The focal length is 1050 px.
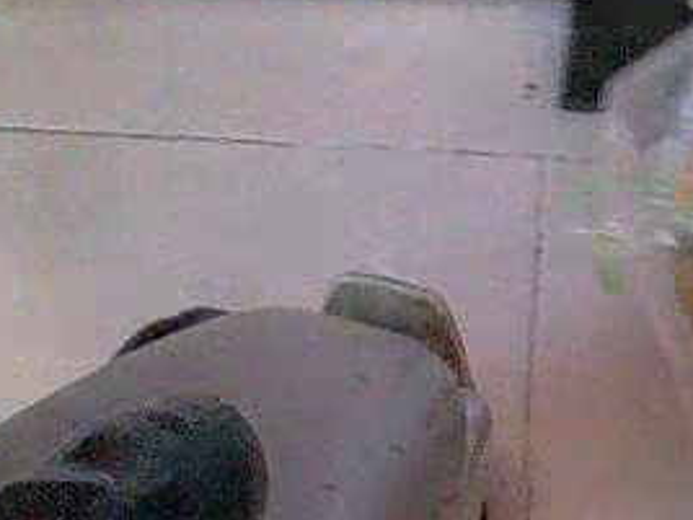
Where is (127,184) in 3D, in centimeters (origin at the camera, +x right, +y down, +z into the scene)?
(-11.2, -3.8, 58.8)

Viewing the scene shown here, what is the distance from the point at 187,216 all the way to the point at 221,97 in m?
0.065

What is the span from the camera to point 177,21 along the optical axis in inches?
23.19

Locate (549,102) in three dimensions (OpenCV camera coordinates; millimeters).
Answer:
(104, -80, 538)

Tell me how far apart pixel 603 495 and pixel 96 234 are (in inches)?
11.81

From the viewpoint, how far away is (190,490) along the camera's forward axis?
87 mm

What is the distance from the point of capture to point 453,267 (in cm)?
54.7

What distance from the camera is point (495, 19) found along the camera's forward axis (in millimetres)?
549

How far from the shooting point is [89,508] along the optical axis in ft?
0.250

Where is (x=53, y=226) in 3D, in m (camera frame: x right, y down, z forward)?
(-0.152, -0.016, 0.594)

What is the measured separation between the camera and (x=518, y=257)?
0.540 metres

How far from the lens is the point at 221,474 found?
9.5cm

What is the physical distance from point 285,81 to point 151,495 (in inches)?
19.95

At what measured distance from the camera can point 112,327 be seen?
1.904 ft

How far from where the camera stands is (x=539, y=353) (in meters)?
0.536
